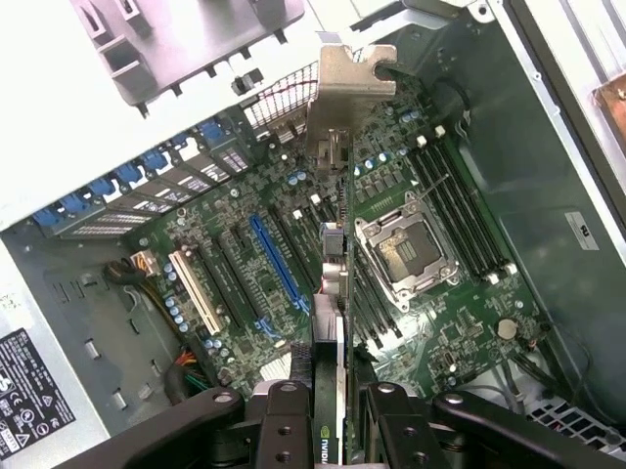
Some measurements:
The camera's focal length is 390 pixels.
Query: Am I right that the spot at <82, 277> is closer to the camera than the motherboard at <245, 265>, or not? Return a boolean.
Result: True
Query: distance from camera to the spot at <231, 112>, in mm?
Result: 271 mm
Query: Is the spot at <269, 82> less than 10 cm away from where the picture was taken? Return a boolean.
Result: False
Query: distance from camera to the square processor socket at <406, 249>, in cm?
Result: 37.3 cm
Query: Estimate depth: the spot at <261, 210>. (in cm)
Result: 37.3 cm
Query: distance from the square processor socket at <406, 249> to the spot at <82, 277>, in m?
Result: 0.277 m
